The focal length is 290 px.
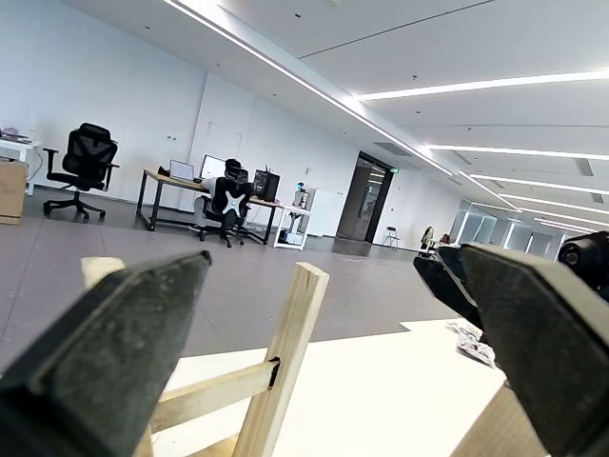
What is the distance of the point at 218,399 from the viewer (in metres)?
0.198

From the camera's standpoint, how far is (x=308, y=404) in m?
0.428

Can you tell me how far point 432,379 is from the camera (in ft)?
2.032

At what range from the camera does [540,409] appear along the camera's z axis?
0.062m

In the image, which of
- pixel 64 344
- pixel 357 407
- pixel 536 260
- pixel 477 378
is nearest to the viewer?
pixel 64 344

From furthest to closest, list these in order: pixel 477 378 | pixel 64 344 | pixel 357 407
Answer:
pixel 477 378 → pixel 357 407 → pixel 64 344

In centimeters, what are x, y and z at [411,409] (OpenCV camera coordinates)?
(15.3, 28.7, 49.8)

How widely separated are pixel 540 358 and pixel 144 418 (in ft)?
0.287

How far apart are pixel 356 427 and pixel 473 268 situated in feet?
1.379

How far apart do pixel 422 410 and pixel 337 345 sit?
0.195 meters

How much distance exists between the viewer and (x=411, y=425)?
18.19 inches

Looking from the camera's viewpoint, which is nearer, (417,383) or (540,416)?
(540,416)

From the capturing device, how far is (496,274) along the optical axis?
0.076 metres

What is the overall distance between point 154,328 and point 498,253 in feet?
0.288

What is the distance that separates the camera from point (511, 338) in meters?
0.070

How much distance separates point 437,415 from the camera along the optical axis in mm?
506

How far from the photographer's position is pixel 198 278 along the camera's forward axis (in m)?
0.087

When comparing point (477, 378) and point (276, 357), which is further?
point (477, 378)

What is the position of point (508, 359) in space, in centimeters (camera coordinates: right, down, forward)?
(4.6, 2.9, 7.1)

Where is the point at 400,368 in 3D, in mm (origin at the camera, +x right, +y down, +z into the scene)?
(166, 268, 615)

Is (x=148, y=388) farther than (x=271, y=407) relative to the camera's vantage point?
No

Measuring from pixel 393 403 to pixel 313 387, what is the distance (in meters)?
0.148

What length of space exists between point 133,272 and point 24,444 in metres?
0.032
